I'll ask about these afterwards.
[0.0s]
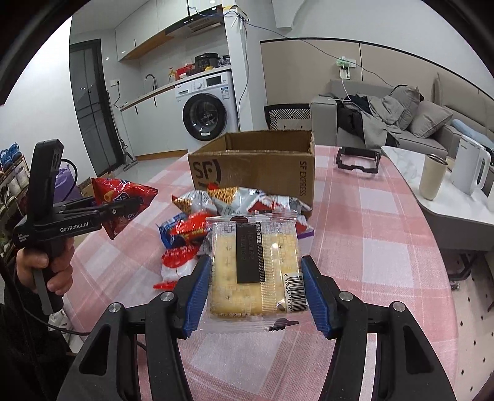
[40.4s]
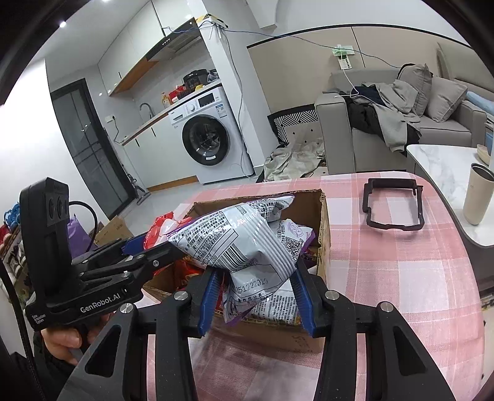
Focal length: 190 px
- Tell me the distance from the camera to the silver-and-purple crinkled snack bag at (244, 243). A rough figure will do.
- 4in
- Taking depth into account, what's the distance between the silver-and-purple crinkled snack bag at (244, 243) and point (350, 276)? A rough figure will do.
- 9in
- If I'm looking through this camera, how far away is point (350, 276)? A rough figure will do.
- 9in
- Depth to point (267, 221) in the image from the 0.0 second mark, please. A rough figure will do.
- 6in
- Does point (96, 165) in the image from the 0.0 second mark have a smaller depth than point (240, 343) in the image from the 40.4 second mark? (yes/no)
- No
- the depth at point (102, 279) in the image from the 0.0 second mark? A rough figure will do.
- 9in
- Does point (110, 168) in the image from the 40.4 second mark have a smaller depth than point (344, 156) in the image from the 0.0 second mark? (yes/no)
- No
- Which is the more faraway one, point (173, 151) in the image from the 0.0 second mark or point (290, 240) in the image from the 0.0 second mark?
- Point (173, 151) in the image from the 0.0 second mark
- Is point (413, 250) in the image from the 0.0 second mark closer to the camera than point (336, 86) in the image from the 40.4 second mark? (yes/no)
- Yes
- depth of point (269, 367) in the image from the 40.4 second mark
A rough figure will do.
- 7in
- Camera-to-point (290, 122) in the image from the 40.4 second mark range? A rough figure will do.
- 70in
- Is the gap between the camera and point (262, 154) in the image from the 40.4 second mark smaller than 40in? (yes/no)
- No
